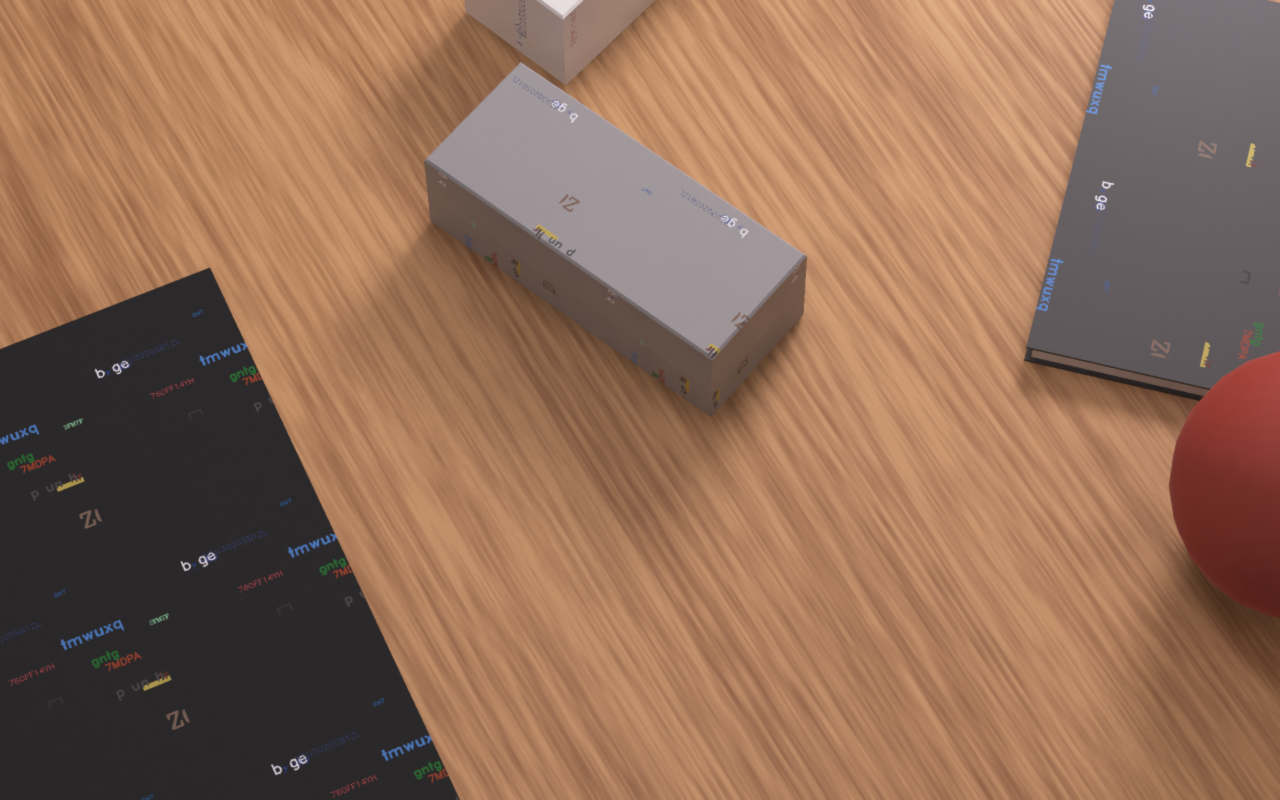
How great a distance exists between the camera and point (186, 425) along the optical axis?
1.160 meters

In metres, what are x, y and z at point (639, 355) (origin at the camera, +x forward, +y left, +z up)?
(1.193, 0.000, 0.014)

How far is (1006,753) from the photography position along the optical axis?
113.6 cm

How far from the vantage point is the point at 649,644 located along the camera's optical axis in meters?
1.154

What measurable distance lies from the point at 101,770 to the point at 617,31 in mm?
311

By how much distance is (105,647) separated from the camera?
112.4 cm

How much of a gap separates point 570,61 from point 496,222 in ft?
0.253

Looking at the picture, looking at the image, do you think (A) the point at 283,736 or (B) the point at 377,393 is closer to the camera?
(A) the point at 283,736

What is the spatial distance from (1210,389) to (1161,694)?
0.303 feet

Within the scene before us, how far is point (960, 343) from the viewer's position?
120.3 centimetres

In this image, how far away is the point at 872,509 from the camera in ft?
3.856

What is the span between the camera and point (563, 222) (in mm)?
1182

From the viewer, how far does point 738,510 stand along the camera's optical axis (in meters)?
1.176

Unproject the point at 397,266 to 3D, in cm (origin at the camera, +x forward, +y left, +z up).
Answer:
(121.8, 7.7, 4.3)

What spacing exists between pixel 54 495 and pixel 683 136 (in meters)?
0.240

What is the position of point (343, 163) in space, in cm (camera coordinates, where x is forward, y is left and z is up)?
(123.7, 9.6, 7.7)

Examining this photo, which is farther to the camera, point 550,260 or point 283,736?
point 550,260

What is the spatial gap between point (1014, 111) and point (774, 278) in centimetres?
12.3

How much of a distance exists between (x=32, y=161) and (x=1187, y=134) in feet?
1.224

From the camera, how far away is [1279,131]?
4.034 ft
